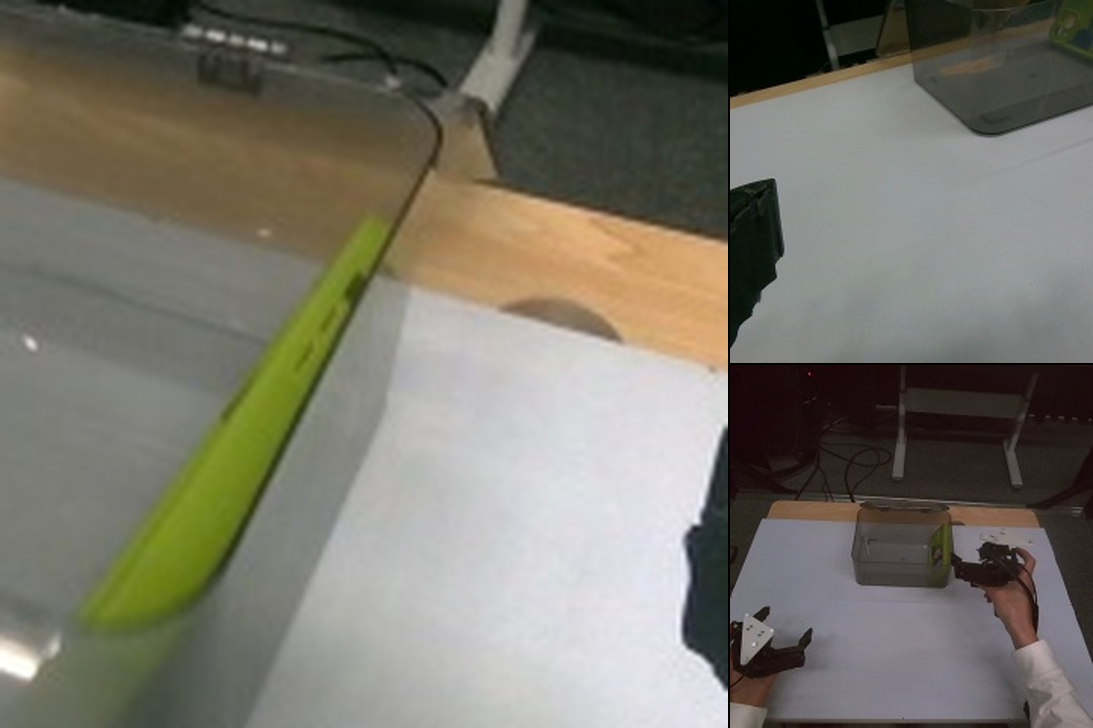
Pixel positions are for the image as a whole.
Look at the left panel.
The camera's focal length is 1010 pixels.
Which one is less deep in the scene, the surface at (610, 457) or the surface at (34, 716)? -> the surface at (34, 716)
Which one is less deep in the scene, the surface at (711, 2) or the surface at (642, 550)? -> the surface at (642, 550)
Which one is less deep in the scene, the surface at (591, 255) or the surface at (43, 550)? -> the surface at (43, 550)
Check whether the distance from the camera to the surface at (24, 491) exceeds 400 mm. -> no
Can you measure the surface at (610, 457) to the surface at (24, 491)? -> ~174 mm
